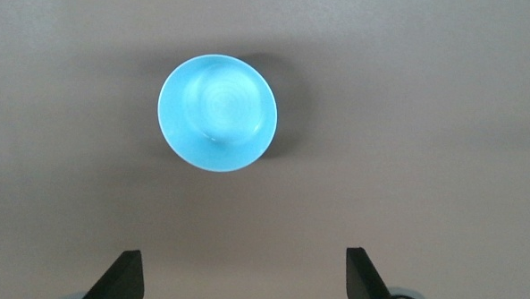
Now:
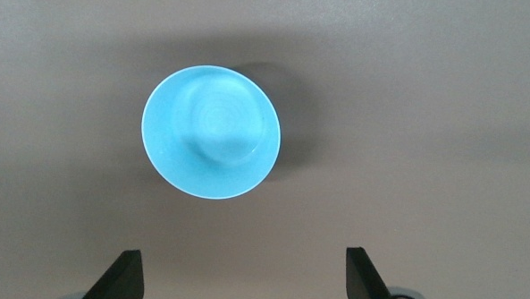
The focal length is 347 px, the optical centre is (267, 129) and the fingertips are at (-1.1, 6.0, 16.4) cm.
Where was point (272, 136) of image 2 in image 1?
[270, 117]
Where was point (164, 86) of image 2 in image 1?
[177, 73]
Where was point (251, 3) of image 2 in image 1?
[251, 1]
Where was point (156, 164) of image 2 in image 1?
[170, 141]
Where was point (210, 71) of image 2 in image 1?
[216, 60]
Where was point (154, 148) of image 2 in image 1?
[168, 127]
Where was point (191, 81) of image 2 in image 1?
[200, 70]
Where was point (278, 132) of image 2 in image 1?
[275, 113]
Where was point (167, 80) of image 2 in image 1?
[179, 68]
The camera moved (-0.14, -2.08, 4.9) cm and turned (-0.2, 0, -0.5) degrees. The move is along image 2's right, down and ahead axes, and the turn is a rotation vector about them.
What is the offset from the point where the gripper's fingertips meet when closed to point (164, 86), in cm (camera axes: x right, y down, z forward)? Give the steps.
Match in image 1: (177, 73)
Lens distortion: small
Without the rotation = (177, 73) rotated by (0.2, 0, 0.5) degrees = (177, 71)
Parallax in y = 71 - 86 = -15 px
Pixels from centre = 71 - 129 = -58 px
Depth = (focal length * move down - pixels from centre * move ahead) / parallax = (347 * (-2.08) - (-58) * 4.9) / (-15) = (-721.76 - (-284.2)) / (-15) = -437.56 / (-15) = 29.2 cm
Right of the camera = (x - centre x) * depth / focal length = (164 - 267) * 29.2 / 347 = -8.7 cm
Down from the camera = (y - centre y) * depth / focal length = (86 - 129) * 29.2 / 347 = -3.6 cm
Offset = (right, down, depth) - fingertips = (-8.7, -3.6, 29.2) - (-1.1, 6.0, 16.4) = (-7.6, -9.6, 12.8) cm
Between the fingers? no
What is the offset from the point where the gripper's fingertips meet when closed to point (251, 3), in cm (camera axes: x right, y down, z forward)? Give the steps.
Match in image 1: (251, 1)
Lens distortion: small
Without the rotation = (251, 1) rotated by (0.2, 0, 0.5) degrees = (252, -1)
Parallax in y = -1 - 3 = -4 px, too small to triangulate
Estimated depth ≈ 30.4 cm
Right of the camera = (x - centre x) * depth / focal length = (251 - 267) * 30.4 / 347 = -1.4 cm
Down from the camera = (y - centre y) * depth / focal length = (3 - 129) * 30.4 / 347 = -11.0 cm
Offset = (right, down, depth) - fingertips = (-1.4, -11.0, 30.4) - (-1.1, 6.0, 16.4) = (-0.3, -17.0, 14.0) cm
Between the fingers? no
